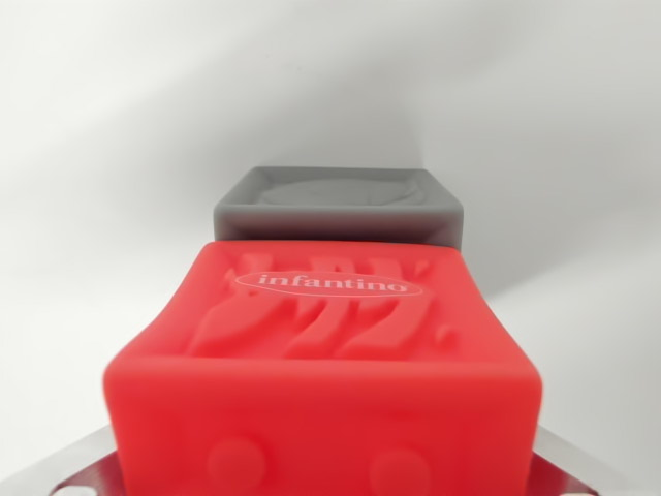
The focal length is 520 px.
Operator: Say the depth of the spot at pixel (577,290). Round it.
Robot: around 17 centimeters
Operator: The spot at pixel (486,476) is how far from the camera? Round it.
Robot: around 7 centimeters
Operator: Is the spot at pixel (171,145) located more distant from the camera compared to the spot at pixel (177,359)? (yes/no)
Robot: yes
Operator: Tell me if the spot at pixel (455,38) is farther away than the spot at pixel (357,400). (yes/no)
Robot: yes
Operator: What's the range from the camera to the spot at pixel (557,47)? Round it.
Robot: around 15 centimeters
